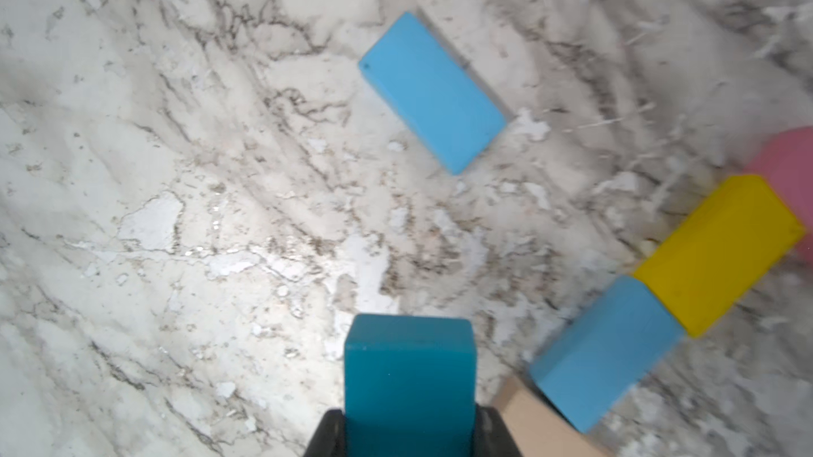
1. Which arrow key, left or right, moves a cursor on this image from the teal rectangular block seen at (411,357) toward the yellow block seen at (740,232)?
right
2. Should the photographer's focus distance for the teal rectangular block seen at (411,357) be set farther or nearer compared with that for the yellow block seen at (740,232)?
nearer
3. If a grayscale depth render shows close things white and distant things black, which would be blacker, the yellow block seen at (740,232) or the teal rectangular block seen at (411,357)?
the yellow block
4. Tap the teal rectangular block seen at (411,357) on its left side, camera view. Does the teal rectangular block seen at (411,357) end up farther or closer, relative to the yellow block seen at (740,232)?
closer
